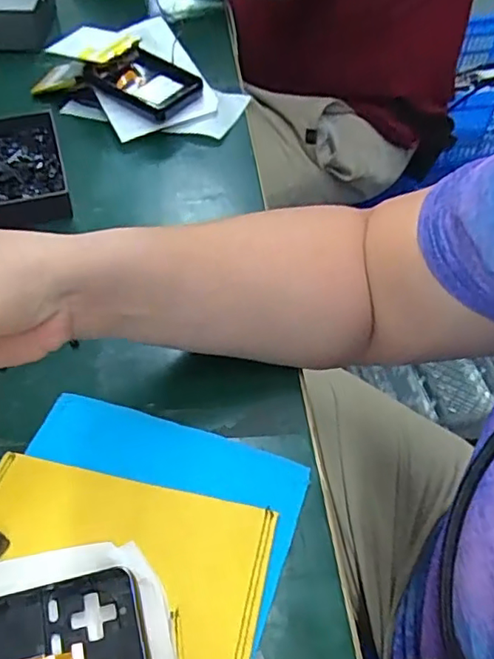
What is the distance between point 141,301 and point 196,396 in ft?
0.29

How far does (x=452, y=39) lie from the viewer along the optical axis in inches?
34.84

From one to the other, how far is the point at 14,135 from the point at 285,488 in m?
0.44

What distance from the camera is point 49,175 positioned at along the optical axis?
514 mm

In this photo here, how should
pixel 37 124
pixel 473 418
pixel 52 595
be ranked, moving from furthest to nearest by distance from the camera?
pixel 473 418 → pixel 37 124 → pixel 52 595

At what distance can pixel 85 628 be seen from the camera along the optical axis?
0.26 metres

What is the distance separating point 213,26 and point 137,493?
693mm

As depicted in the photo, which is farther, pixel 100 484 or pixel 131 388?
pixel 131 388

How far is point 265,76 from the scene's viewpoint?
86.1 cm

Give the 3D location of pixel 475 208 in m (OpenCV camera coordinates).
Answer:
(0.104, -0.053, 0.289)

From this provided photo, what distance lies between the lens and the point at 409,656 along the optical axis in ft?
1.19

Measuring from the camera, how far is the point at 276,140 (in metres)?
0.88

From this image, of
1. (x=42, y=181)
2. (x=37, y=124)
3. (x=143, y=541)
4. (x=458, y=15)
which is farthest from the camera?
(x=458, y=15)

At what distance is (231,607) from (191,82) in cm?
50.7

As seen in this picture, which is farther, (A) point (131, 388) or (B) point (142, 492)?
(A) point (131, 388)

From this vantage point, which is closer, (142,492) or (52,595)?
(52,595)

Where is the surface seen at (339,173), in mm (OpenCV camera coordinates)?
(131, -223, 904)

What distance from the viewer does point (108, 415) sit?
352 millimetres

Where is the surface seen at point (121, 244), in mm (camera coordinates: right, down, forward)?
(-69, -44, 307)

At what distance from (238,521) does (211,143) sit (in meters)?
0.39

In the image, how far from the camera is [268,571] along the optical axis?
287 mm

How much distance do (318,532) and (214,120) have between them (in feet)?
1.40

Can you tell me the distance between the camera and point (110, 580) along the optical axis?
269 mm
